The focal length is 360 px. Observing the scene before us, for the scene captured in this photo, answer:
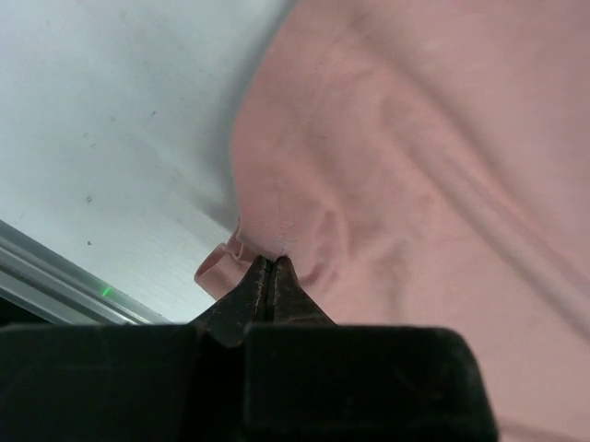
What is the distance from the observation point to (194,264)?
200 mm

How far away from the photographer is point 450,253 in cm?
18.6

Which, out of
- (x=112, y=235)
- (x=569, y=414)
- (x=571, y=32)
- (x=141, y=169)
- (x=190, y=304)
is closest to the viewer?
(x=571, y=32)

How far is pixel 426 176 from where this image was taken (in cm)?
16.2

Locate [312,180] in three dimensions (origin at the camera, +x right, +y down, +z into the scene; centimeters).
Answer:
(1.1, -2.0, 16.3)

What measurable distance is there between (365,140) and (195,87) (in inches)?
2.89

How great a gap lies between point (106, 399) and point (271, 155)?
5.28 inches

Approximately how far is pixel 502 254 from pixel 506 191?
0.124ft

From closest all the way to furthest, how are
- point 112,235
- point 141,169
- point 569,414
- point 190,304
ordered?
point 141,169 < point 112,235 < point 190,304 < point 569,414

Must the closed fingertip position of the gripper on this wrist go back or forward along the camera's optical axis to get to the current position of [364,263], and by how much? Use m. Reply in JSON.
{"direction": "forward", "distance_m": 0.039}

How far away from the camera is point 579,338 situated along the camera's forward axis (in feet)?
0.717

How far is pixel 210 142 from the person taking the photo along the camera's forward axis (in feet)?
0.522

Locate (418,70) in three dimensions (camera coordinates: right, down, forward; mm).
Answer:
(50, -59, 138)

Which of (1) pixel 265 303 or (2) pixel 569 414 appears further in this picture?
(2) pixel 569 414

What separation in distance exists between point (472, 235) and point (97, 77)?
0.606 feet

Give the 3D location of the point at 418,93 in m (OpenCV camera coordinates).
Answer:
(0.052, -0.052, 0.144)

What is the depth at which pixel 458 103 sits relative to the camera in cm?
14.4

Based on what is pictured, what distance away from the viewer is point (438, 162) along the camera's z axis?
0.158 meters

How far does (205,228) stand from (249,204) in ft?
0.122

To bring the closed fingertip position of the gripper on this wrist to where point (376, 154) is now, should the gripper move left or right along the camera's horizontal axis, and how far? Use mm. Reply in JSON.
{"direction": "right", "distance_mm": 44}

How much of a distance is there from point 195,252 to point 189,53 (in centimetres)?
9.9

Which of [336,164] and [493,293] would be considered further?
[493,293]

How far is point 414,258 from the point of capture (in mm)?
186

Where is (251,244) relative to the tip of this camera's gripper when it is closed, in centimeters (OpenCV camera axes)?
(-1.1, -0.8, 1.0)

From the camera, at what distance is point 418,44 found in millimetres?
133

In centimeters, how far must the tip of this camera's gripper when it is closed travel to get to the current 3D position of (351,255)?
5.2
